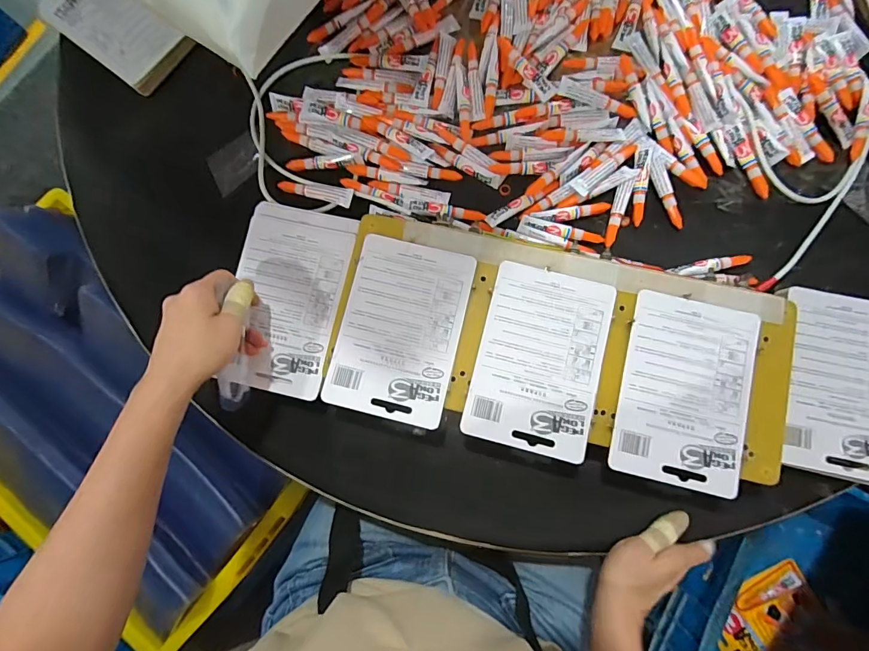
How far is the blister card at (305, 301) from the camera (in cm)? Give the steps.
Endpoints: (306, 210), (265, 390)
Physical span ≈ 18.0 cm
Apparent span = √((306 - 265)² + (390 - 210)²) = 185 px
Focal length ≈ 430 px
Depth = focal length · physical span / apparent span = 430 · 18.0 / 185 = 41.8 cm
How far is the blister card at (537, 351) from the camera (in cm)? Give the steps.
Endpoints: (562, 273), (518, 449)
Physical span ≈ 16.7 cm
Apparent span = √((562 - 518)² + (449 - 273)²) = 181 px
Depth = focal length · physical span / apparent span = 430 · 16.7 / 181 = 39.7 cm
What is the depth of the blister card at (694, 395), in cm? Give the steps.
Endpoints: (702, 303), (670, 485)
Physical span ≈ 16.7 cm
Apparent span = √((702 - 670)² + (485 - 303)²) = 185 px
Depth = focal length · physical span / apparent span = 430 · 16.7 / 185 = 38.8 cm
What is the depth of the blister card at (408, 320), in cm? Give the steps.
Endpoints: (418, 244), (376, 416)
Physical span ≈ 16.7 cm
Apparent span = √((418 - 376)² + (416 - 244)²) = 177 px
Depth = focal length · physical span / apparent span = 430 · 16.7 / 177 = 40.6 cm
